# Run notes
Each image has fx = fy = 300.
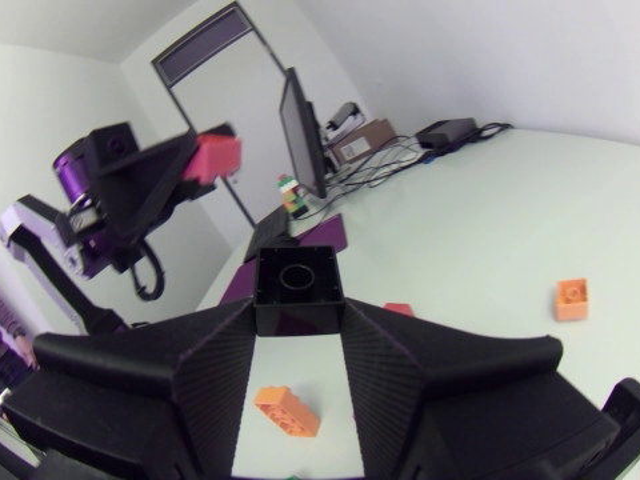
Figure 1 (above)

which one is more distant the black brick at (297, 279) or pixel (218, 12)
pixel (218, 12)

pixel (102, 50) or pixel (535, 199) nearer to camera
pixel (535, 199)

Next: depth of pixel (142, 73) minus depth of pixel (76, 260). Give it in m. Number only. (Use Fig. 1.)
2.161

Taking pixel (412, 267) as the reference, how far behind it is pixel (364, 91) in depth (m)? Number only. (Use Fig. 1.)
1.758

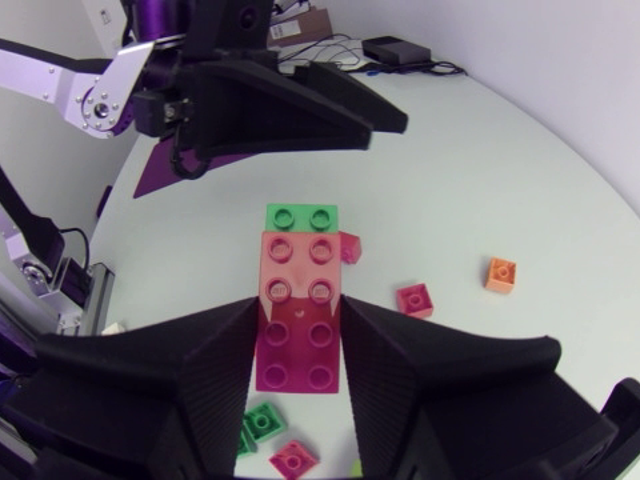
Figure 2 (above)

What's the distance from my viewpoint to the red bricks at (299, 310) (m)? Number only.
0.113

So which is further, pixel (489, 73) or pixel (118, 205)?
pixel (118, 205)

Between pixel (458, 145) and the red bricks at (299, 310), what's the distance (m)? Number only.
0.493

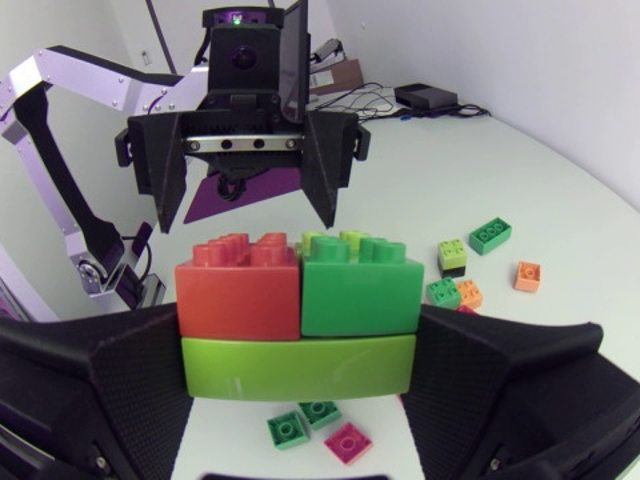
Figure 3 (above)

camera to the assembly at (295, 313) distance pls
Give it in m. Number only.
0.080

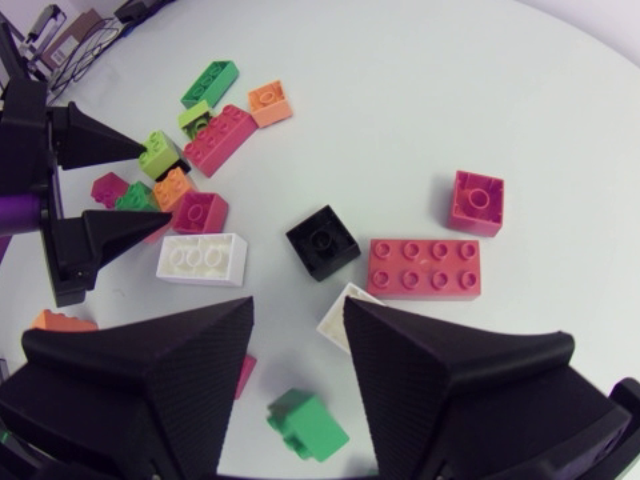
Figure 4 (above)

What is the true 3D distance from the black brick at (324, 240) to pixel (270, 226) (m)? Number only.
0.050

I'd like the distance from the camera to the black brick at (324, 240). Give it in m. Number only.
0.181

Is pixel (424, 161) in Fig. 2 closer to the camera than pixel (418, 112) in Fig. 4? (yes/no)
No.

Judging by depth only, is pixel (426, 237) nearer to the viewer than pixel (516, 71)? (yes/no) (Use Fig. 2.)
Yes.

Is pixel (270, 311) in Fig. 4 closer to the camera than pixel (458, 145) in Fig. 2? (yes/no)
Yes.

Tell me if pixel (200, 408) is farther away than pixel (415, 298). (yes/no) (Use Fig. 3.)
Yes.

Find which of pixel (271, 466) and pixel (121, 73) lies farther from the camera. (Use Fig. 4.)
pixel (121, 73)

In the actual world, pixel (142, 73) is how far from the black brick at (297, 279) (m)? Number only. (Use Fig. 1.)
3.324

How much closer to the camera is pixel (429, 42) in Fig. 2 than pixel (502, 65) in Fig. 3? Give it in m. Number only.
0.091

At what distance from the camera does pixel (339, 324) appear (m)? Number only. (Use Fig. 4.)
0.158

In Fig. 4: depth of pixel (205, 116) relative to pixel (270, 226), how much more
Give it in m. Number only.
0.034

